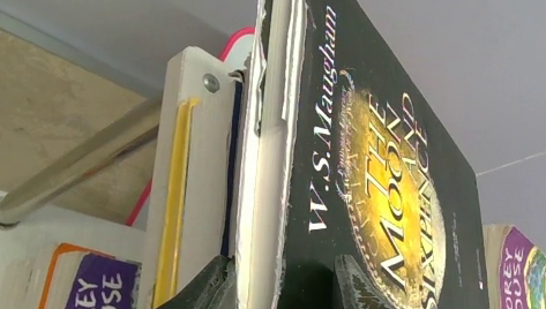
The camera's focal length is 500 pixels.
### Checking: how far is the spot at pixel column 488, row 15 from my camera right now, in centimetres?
Its depth is about 60.1 centimetres.

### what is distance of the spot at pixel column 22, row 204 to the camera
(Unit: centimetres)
Looks like 42.5 centimetres.

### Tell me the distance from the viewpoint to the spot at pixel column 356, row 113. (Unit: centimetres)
About 17.7 centimetres from the camera.

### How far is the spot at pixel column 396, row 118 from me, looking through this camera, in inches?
It's 8.4 inches away.

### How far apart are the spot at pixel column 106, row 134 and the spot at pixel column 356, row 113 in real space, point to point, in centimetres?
They're about 21.6 centimetres apart.

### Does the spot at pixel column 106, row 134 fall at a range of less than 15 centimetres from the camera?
No.

